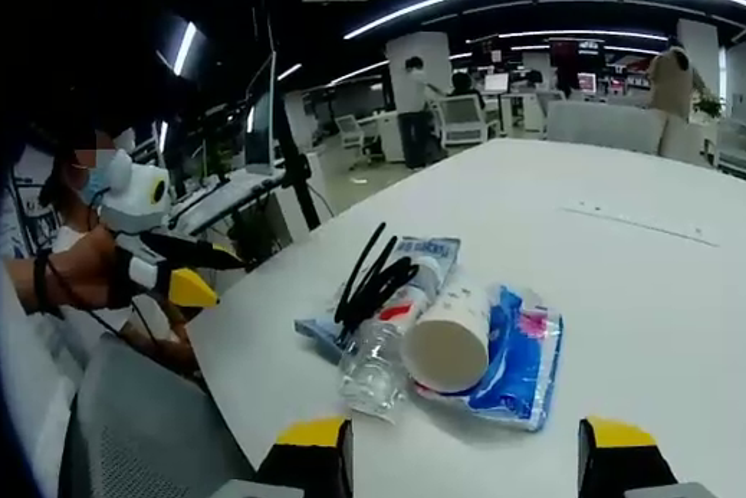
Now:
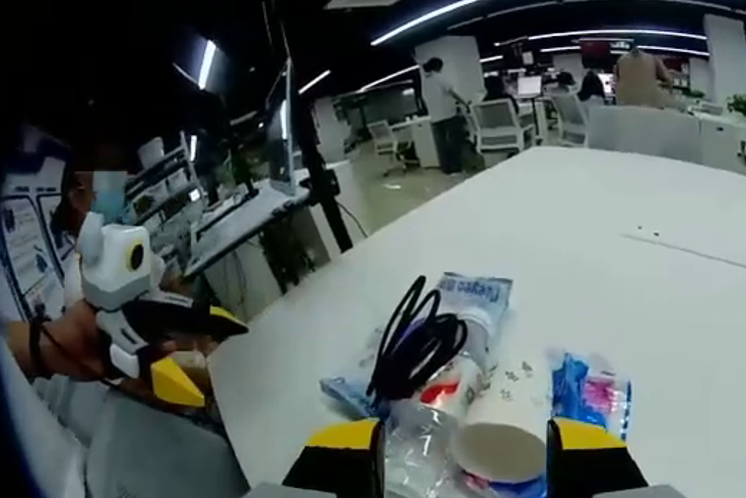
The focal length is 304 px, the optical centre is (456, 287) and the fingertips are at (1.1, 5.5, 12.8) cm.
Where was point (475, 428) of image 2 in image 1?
[420, 328]
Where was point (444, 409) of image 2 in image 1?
[398, 325]
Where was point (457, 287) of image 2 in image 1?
[414, 247]
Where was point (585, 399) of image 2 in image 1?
[521, 327]
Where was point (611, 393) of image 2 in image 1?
[544, 324]
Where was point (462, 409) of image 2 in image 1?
[412, 325]
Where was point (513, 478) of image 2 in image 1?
[460, 386]
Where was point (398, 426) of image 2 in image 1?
[359, 350]
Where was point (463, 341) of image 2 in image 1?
[414, 274]
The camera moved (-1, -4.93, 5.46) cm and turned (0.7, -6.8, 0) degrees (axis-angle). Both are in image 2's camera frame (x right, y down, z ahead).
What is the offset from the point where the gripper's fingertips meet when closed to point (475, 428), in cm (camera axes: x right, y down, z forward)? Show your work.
Match in image 1: (420, 328)
Lens distortion: too large to triangulate
Depth ~ 16.3 cm
Right of the camera ~ 1.1 cm
Down from the camera ~ 8.2 cm
Offset = (right, down, depth) - fingertips = (1.1, 8.2, 16.3) - (1.1, 5.5, 12.8) = (0.0, 2.7, 3.5) cm
Would closing now pinch that exact spot? no
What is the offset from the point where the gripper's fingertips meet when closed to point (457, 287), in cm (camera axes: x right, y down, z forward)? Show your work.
Match in image 1: (414, 247)
Lens distortion: small
With the camera's turn undone = (414, 247) rotated by (-0.7, 6.8, 0) degrees = (450, 251)
Parallax in y = 251 - 287 = -36 px
Pixels from centre = 251 - 287 = -36 px
Depth = (focal length * move down - pixels from centre * move ahead) / parallax = (304 * (-4.93) - (-36) * 5.46) / (-36) = (-1498.72 - (-196.56)) / (-36) = -1302.16 / (-36) = 36.2 cm
Right of the camera = (x - centre x) * depth / focal length = (457 - 456) * 36.2 / 304 = 0.1 cm
Down from the camera = (y - centre y) * depth / focal length = (287 - 287) * 36.2 / 304 = 0.0 cm
Offset = (right, down, depth) - fingertips = (0.1, 0.0, 36.2) - (1.1, 5.5, 12.8) = (-1.0, -5.5, 23.4) cm
Would closing now pinch that exact spot? no
